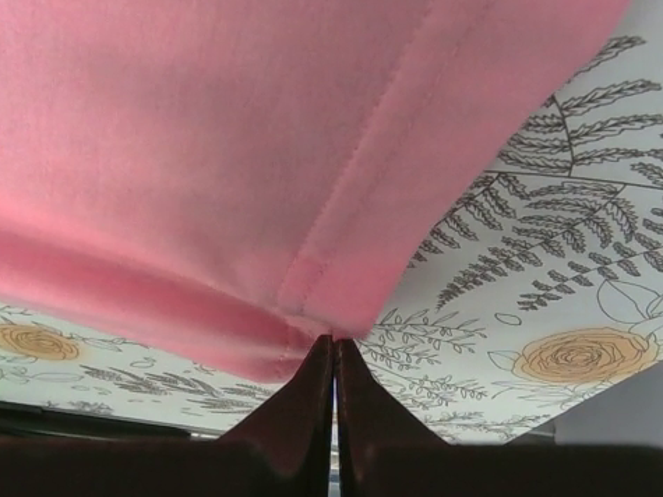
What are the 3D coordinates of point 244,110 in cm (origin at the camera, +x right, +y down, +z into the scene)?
(-1.5, -2.3, 9.5)

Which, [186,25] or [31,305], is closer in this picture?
[186,25]

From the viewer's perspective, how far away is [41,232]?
126 mm

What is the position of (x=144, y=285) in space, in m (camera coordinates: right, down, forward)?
(-0.046, 0.009, 0.136)

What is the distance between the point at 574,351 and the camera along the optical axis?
161 mm

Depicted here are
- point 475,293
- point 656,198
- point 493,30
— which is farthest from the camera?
point 475,293

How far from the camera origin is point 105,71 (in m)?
0.091

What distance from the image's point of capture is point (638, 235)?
0.115 m

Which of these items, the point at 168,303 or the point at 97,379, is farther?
the point at 97,379

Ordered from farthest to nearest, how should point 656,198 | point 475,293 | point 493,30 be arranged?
point 475,293, point 656,198, point 493,30

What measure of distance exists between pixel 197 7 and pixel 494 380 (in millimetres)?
148

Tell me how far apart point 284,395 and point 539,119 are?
65 mm

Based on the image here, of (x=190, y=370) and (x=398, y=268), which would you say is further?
(x=190, y=370)

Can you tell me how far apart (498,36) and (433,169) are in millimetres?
27

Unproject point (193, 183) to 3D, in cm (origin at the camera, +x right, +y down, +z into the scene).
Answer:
(-2.7, -1.3, 10.9)

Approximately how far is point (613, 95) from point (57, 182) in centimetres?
10.4

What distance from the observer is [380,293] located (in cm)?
13.1

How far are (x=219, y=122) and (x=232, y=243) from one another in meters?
0.033

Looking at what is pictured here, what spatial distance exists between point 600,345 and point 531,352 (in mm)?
20

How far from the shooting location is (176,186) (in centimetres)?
11.0

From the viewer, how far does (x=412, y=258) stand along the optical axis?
128mm

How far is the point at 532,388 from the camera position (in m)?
0.186

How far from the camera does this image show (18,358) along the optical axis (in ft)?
0.627
